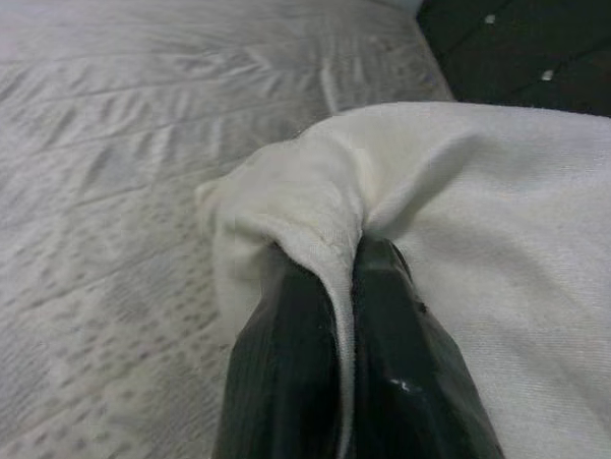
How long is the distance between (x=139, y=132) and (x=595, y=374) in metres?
0.587

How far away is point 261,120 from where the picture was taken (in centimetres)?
67.7

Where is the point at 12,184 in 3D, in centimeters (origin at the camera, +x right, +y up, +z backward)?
(-32.4, 4.9, -44.7)

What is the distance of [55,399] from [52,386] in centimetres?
1.2

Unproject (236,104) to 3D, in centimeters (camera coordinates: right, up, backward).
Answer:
(-11.6, 20.9, -68.2)

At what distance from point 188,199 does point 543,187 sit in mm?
467

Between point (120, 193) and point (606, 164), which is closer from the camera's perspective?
point (606, 164)

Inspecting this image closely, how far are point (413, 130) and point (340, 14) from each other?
1.114 m

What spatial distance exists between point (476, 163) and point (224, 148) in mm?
537

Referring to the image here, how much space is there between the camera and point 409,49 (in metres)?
1.084

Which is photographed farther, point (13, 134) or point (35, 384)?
point (13, 134)

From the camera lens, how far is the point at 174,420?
0.356 meters

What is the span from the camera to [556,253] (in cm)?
8.5

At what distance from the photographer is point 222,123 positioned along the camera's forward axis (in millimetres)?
636

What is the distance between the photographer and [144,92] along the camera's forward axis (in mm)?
620

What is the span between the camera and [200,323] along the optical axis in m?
0.420

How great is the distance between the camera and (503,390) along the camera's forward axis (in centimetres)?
7.4

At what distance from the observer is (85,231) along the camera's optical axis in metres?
0.441

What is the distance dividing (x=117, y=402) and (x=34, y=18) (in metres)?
0.630

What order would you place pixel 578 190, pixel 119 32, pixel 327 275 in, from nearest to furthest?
pixel 327 275 → pixel 578 190 → pixel 119 32

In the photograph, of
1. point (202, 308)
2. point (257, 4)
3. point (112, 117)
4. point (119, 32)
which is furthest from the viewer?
point (257, 4)

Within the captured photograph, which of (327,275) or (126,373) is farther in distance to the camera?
(126,373)

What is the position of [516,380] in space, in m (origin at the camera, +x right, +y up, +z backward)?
(0.038, -0.027, -0.074)
